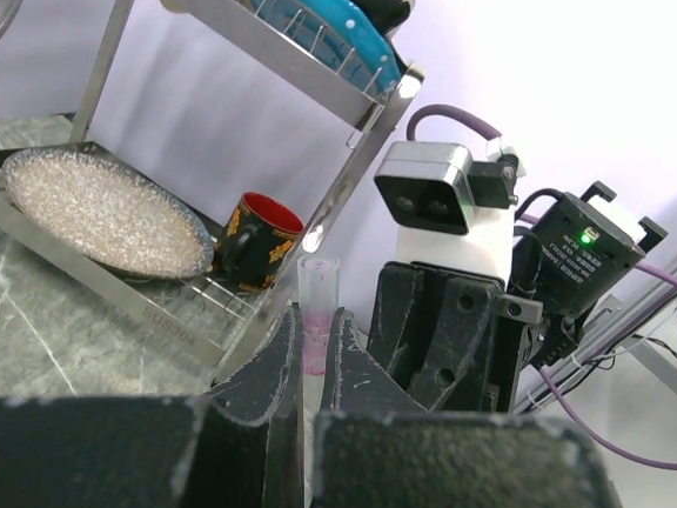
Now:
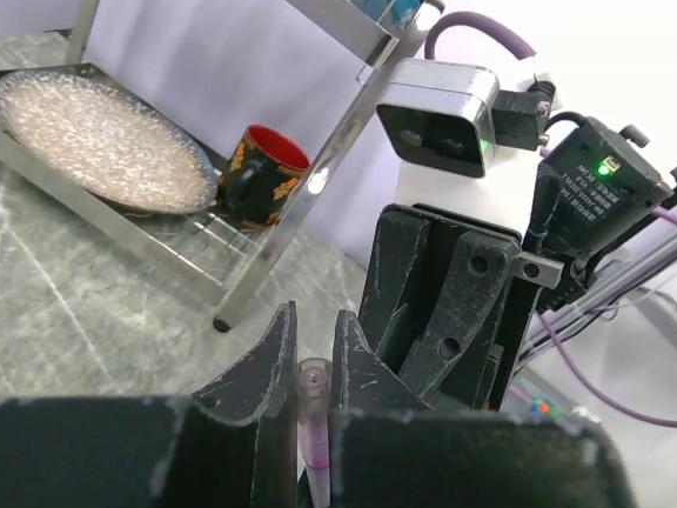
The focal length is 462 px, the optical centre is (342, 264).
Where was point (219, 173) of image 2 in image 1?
[215, 240]
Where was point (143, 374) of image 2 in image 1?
hidden
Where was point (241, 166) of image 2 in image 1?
[237, 231]
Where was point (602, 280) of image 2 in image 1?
[595, 330]
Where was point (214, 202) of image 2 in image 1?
[210, 268]
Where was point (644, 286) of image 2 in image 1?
[637, 333]
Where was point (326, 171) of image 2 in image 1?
[320, 228]
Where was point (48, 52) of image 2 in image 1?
[53, 133]
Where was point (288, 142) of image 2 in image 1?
[282, 208]
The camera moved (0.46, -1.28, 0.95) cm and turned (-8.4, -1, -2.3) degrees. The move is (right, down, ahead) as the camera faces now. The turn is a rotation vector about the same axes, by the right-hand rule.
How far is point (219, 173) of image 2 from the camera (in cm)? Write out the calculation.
Same point in image 1: (215, 240)
Lens distortion: small
With the camera's turn undone = (215, 240) rotated by (8.4, 1, 2.3) degrees = (224, 166)
Parallax in y = 166 - 173 = -7 px, too small to triangulate
Estimated depth ≈ 69.8 cm
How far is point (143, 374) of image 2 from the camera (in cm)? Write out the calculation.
Same point in image 1: hidden, so can't triangulate
Estimated depth ≈ 45.7 cm
